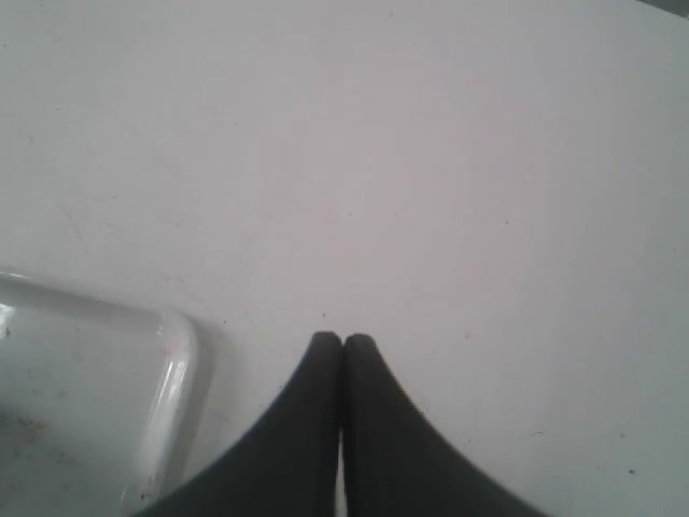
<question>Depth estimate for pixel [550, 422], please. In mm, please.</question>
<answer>Roughly 308 mm</answer>
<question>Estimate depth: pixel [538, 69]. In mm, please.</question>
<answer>Roughly 395 mm</answer>
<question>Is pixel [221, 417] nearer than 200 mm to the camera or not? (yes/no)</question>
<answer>No</answer>
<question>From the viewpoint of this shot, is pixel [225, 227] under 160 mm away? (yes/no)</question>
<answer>No</answer>
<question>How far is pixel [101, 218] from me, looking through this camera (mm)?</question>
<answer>Roughly 332 mm</answer>
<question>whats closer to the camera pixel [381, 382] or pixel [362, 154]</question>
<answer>Pixel [381, 382]</answer>
